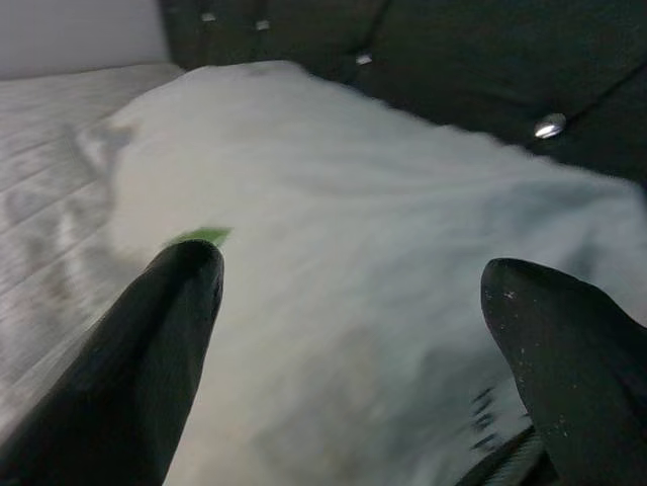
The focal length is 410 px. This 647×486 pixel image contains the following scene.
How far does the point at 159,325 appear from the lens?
0.07m

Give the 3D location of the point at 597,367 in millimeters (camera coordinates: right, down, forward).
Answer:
(41, 19, 64)

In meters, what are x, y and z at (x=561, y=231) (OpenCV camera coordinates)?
(0.133, -0.008, 0.237)

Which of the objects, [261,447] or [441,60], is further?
[441,60]

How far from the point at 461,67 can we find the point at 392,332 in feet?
1.03

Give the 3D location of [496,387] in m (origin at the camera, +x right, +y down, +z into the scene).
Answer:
(0.091, 0.078, 0.226)

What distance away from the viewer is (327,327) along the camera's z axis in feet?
0.66

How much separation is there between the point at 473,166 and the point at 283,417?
0.620 feet

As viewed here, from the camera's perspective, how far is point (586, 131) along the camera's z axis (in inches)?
12.97

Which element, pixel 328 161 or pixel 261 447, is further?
pixel 328 161

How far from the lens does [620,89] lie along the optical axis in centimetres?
30.2

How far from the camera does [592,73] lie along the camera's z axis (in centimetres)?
31.3

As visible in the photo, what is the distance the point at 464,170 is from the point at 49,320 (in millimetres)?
382

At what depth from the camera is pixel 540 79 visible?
0.35m

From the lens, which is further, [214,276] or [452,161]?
[452,161]

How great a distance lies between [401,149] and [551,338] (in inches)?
8.91

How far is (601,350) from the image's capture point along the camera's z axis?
64 mm

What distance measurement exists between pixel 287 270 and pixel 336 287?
2.8cm

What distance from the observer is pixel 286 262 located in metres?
0.22

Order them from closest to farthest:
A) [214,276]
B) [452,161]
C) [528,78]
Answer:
[214,276] → [452,161] → [528,78]

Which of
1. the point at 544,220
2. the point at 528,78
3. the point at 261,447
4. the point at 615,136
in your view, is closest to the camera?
the point at 261,447

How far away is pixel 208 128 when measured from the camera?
0.31m

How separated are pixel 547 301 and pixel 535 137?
33.7cm
